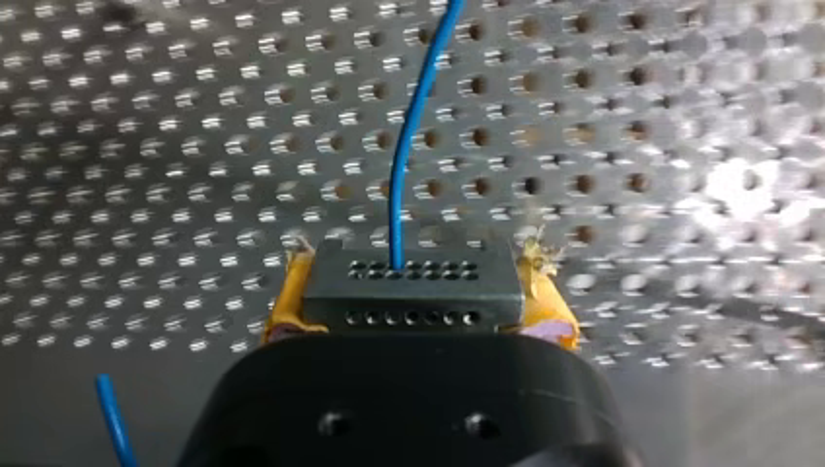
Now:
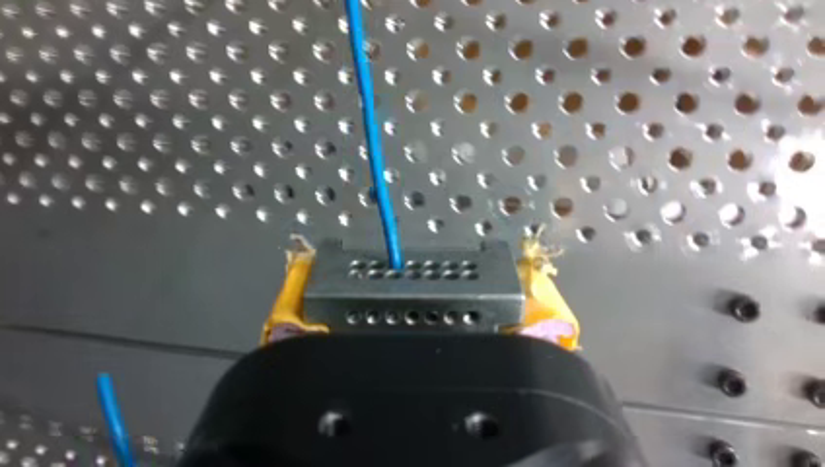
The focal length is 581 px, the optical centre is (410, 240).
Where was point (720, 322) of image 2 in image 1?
hidden
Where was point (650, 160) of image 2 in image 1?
hidden
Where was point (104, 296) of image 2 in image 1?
out of view
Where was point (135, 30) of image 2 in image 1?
out of view
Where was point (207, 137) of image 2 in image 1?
out of view
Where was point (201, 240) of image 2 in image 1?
out of view
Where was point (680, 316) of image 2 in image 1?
hidden
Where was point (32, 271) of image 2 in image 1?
out of view
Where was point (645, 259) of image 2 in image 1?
hidden
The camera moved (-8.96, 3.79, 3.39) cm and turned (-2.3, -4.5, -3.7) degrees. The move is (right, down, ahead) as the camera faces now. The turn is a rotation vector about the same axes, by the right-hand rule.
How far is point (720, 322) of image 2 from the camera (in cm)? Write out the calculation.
Same point in image 1: hidden, so can't triangulate
Estimated depth ~ 22.2 cm
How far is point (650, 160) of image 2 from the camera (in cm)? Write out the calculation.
Same point in image 1: hidden, so can't triangulate
Estimated depth ~ 21.8 cm
